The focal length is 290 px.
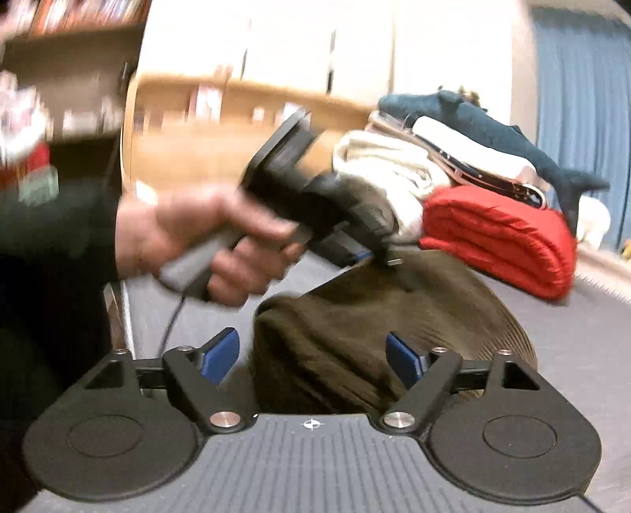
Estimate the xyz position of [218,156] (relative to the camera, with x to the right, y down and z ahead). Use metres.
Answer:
(-0.406, -0.466, 1.149)

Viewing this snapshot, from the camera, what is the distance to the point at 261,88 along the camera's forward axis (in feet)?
3.87

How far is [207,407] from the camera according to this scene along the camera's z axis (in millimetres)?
61

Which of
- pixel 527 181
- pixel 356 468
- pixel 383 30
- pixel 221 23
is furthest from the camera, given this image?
pixel 383 30

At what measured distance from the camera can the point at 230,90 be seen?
43.98 inches

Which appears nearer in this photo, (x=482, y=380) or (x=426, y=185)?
(x=482, y=380)

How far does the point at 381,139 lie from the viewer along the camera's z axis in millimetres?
1199

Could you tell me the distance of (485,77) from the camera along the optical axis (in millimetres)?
1102

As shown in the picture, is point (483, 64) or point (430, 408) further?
point (483, 64)

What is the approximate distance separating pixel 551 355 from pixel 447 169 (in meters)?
0.80

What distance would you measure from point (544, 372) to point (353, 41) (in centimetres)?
186.2

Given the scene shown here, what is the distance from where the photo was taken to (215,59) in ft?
3.62

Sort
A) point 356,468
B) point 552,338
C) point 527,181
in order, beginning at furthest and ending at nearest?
point 527,181 > point 552,338 > point 356,468

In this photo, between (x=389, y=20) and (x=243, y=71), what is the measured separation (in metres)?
1.15

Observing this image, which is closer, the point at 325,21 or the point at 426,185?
the point at 426,185

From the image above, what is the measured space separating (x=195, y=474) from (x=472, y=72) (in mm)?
1765

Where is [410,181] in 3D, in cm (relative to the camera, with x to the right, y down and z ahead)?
(38.0, -33.4, 108.8)

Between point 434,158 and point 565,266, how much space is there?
643 millimetres

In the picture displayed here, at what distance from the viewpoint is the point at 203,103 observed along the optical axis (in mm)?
1084

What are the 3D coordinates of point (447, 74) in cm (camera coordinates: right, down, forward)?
(74.9, -107.6, 127.9)

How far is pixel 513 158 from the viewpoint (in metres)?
0.80

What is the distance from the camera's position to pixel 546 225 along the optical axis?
0.69 meters

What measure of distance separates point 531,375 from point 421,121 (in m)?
1.31
